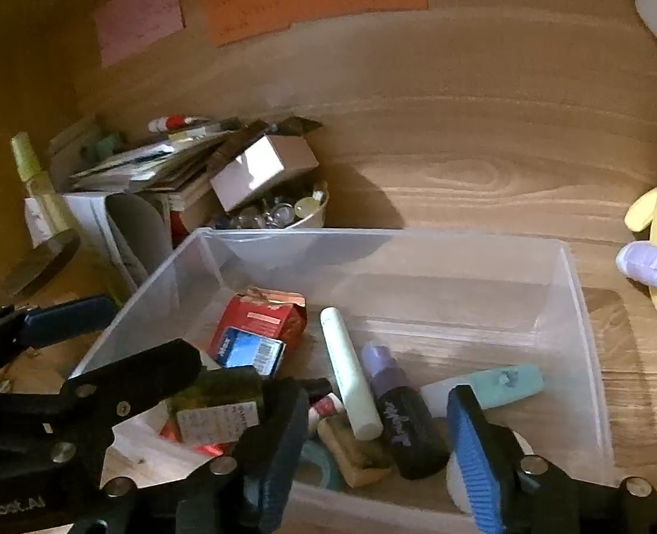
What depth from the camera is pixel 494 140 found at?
10.89 inches

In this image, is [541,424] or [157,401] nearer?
[157,401]

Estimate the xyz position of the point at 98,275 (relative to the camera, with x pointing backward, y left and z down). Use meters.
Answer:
(-0.272, 0.199, 0.002)

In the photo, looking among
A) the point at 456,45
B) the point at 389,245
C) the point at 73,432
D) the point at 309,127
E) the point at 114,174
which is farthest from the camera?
the point at 309,127

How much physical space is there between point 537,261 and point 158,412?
26.3cm

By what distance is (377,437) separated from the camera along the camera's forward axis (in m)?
0.170

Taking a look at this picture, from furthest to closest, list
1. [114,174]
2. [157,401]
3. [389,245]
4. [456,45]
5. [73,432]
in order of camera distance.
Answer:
[114,174]
[456,45]
[389,245]
[157,401]
[73,432]

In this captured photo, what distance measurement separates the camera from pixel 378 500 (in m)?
0.157

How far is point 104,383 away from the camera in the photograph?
9.3cm

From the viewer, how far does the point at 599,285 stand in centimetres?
24.1

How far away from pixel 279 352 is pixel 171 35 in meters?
0.349

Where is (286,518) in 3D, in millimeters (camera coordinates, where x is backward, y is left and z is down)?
(-158, 26, 130)

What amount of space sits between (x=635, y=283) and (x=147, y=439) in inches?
14.16

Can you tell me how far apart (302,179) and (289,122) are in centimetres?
6.0

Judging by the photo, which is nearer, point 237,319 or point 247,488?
point 247,488

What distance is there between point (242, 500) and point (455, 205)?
0.313 metres

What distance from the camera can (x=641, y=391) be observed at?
6.23 inches

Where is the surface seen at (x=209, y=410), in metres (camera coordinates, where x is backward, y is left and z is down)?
(-0.168, 0.062, 0.070)

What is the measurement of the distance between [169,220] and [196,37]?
0.194 metres

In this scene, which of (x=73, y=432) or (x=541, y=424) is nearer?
(x=73, y=432)

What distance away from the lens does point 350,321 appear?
0.878ft

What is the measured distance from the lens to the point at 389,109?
29.7 cm

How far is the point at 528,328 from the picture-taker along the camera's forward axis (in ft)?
0.716
